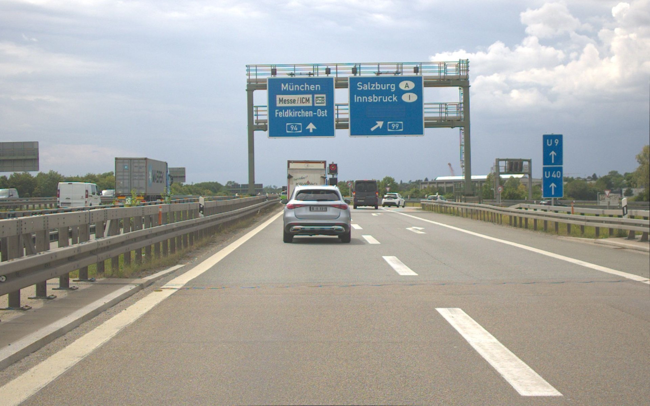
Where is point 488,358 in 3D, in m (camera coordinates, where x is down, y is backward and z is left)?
(1.40, -10.30, -1.47)

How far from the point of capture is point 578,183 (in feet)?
152

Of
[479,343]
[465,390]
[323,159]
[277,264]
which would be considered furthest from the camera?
[323,159]

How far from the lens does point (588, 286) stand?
17.7 meters

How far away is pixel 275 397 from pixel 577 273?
12.9 meters

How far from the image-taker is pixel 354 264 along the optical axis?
2269cm

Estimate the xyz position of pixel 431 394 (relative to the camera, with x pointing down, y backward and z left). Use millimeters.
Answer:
(1426, -8513, -796)

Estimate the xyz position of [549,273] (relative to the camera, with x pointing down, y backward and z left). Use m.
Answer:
(1.30, -20.22, -3.95)

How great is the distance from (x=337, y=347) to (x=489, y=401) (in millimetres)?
2839

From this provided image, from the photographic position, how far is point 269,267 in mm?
21567

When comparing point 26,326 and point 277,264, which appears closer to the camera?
point 26,326

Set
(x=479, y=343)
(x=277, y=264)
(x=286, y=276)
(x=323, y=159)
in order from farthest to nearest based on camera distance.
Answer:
(x=323, y=159)
(x=277, y=264)
(x=286, y=276)
(x=479, y=343)

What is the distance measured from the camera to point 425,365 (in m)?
9.86

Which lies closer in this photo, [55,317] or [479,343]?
[479,343]

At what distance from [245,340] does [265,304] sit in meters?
3.20

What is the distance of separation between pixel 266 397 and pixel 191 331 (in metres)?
3.72

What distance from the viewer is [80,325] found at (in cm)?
1213

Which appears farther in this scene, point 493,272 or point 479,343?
point 493,272

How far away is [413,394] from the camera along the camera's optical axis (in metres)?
8.51

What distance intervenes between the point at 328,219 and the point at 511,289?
14.0m

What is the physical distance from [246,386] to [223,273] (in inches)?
442

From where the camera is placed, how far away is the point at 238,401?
8128 mm

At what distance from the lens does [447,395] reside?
333 inches
